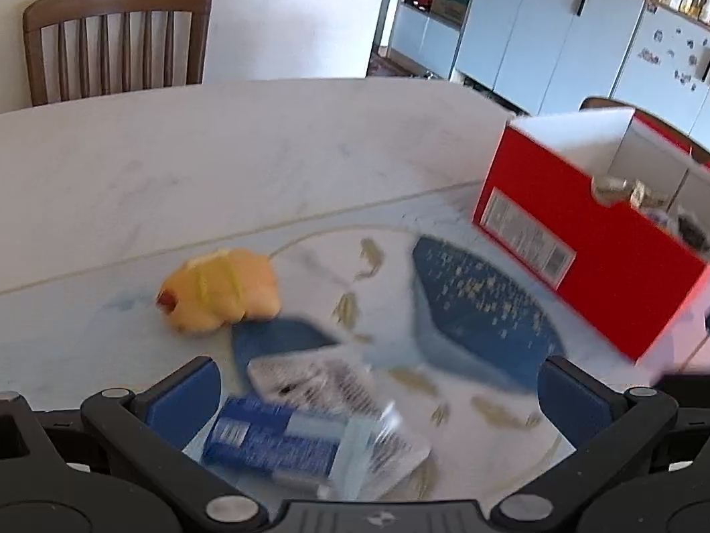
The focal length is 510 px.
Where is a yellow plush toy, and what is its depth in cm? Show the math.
Location: (222, 290)
Edge pixels: (208, 254), (224, 326)
Size in the image = sqrt((224 - 208)^2 + (326 - 254)^2) = 74 px
True size: about 4.6 cm
Depth = focal length * true size / size in the image = 510 * 4.6 / 74 = 31.7 cm
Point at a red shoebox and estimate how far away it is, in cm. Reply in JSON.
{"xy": [586, 251], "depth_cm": 38.2}
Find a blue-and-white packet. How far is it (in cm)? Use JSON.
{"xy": [270, 441], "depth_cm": 23.7}
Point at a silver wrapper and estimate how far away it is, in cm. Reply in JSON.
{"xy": [312, 374], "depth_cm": 28.6}
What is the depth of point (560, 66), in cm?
221.0
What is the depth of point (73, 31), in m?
0.91
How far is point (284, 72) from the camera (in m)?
1.35
